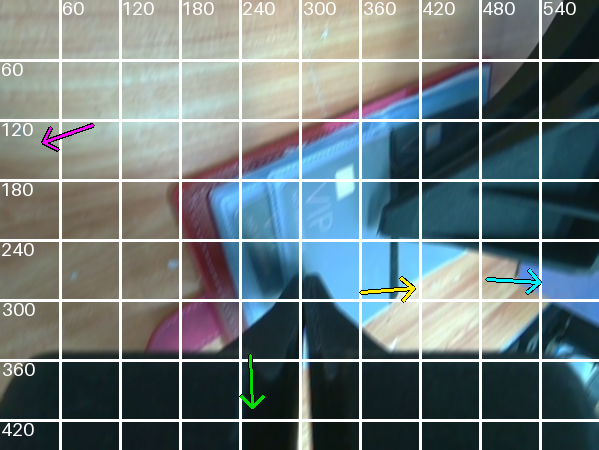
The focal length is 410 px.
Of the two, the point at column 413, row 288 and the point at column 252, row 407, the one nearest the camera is the point at column 252, row 407.
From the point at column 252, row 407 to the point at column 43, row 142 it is 3.5 inches.
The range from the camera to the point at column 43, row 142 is 3.8 inches.
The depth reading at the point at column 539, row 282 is 12.2 inches.
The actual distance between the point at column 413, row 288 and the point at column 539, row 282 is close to 5.8 inches.
